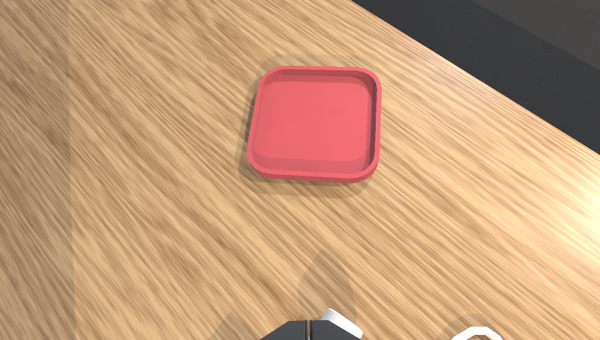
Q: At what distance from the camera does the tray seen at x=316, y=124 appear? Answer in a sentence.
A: It's 40.1 centimeters away.
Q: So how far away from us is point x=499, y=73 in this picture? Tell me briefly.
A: Roughly 77.3 centimeters from the viewpoint.
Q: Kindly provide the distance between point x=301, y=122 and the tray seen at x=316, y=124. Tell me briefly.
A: Just about 1.5 centimeters.
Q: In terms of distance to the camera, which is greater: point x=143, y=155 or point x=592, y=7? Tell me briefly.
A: Probably point x=592, y=7.
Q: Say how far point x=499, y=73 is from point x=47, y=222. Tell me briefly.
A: ~75.5 centimeters
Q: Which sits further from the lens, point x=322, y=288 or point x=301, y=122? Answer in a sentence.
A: Point x=301, y=122 is the more distant one.
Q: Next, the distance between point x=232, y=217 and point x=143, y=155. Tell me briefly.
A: Straight line: 11.6 centimeters.
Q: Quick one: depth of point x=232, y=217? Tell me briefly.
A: About 37.0 centimeters from the camera.
